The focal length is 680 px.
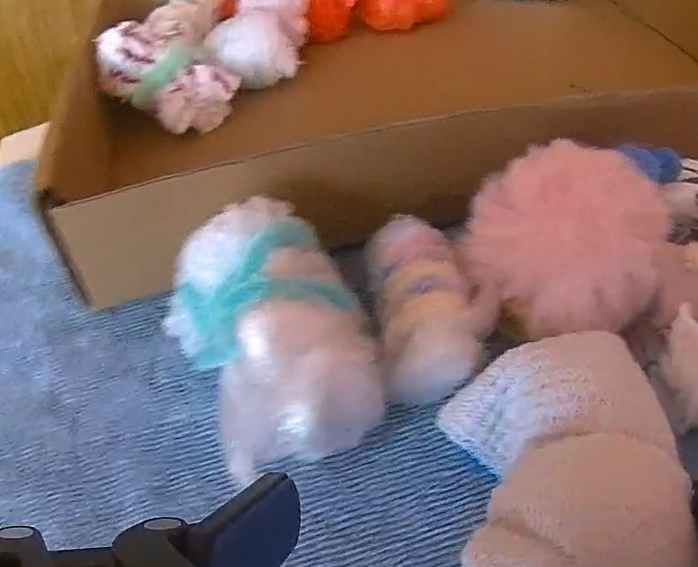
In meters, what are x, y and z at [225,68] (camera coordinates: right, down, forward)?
(-0.054, -0.089, 0.272)

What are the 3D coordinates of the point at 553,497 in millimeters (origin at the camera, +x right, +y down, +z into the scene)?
(34, 37, 107)

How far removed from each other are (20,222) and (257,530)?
0.19m

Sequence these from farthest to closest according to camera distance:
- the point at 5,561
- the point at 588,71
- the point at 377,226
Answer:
the point at 588,71 > the point at 377,226 > the point at 5,561

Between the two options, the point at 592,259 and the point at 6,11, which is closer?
the point at 592,259

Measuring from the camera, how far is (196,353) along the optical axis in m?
0.17

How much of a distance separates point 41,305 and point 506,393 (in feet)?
0.52

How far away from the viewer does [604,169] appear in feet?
0.52

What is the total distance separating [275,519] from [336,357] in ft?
0.14

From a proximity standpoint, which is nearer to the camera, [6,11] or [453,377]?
[453,377]

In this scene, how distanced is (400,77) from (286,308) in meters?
0.17

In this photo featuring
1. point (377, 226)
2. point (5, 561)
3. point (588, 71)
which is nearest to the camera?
point (5, 561)

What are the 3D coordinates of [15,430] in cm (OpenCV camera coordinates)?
(-10.0, 4.0, 17.7)

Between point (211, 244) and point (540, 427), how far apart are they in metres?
0.09

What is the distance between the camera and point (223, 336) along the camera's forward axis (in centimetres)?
15.3

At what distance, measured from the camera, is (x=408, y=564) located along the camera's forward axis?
14.2 cm

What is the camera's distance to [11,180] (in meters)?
0.27

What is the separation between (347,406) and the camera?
0.15 meters

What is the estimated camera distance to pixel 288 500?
4.73 inches

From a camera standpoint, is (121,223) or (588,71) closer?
(121,223)

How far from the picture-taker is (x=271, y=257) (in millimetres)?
158

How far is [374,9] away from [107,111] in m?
0.14

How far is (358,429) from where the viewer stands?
152 mm
